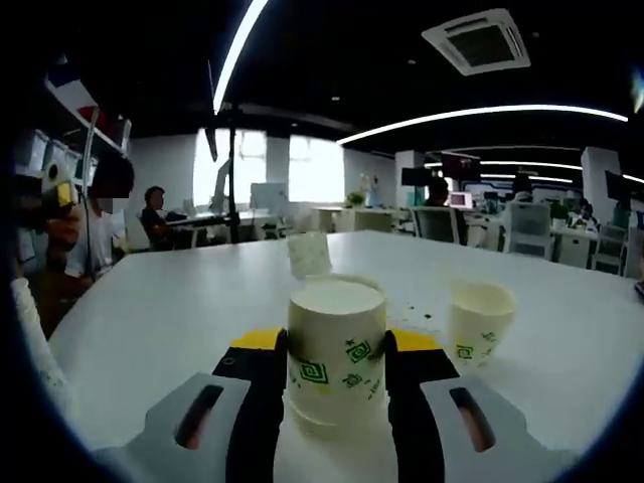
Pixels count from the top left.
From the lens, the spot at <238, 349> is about 0.08 m away.
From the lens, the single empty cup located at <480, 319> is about 0.13 m away.
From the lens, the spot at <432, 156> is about 5.69 m away.
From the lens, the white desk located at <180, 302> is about 0.28 m away.
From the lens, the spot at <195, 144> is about 3.71 m away.
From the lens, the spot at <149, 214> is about 1.59 m away.
